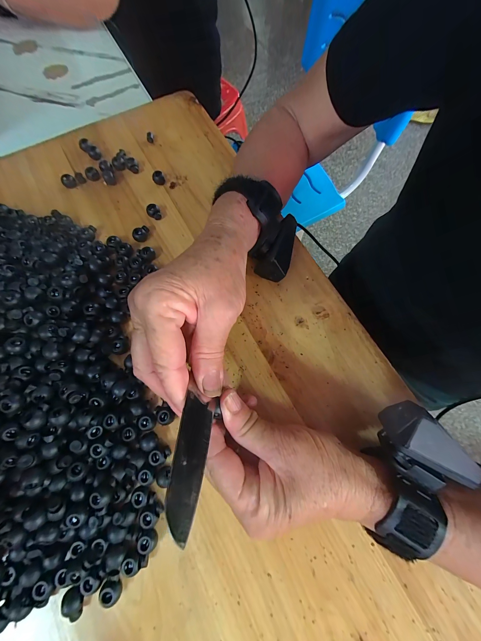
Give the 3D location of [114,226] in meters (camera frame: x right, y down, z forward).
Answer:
(-0.153, -0.114, 0.293)

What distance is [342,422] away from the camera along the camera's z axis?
0.736 feet

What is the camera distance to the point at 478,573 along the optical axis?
15.1 centimetres

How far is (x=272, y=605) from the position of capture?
186 millimetres

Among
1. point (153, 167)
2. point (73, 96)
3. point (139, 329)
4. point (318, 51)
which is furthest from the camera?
point (318, 51)

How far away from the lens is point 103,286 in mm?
255

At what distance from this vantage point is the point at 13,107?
394 millimetres

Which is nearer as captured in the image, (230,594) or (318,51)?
(230,594)

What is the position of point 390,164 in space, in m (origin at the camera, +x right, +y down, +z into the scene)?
(0.785, -0.816, 1.256)

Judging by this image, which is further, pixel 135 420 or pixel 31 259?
pixel 31 259

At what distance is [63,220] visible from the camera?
0.287 metres

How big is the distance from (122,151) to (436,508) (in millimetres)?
478

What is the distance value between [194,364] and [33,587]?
0.213 m

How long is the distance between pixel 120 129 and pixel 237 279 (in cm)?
33.8

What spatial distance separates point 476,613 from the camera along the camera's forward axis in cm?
18.5

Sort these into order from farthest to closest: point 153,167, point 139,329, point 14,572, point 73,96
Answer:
1. point 73,96
2. point 153,167
3. point 14,572
4. point 139,329

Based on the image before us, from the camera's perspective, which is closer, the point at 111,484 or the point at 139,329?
the point at 139,329

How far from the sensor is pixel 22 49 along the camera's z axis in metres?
0.437

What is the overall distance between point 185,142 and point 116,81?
22.7 centimetres

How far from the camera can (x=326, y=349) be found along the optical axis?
0.812 ft

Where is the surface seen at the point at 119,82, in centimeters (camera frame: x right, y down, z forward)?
(-20.7, -40.7, 41.1)

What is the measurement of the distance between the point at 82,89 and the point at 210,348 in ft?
1.742

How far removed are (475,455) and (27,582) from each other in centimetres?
121.8
